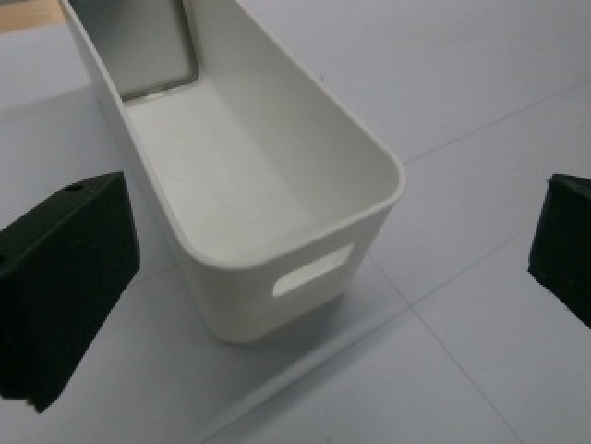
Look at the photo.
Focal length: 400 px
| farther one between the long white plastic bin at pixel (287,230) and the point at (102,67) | the long white plastic bin at pixel (287,230) |
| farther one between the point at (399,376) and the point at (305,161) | the point at (305,161) |
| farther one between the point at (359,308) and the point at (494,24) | the point at (494,24) |
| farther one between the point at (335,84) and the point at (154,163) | the point at (335,84) |
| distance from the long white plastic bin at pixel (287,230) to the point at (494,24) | 0.39 metres |
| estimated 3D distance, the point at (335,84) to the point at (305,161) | 0.15 metres |
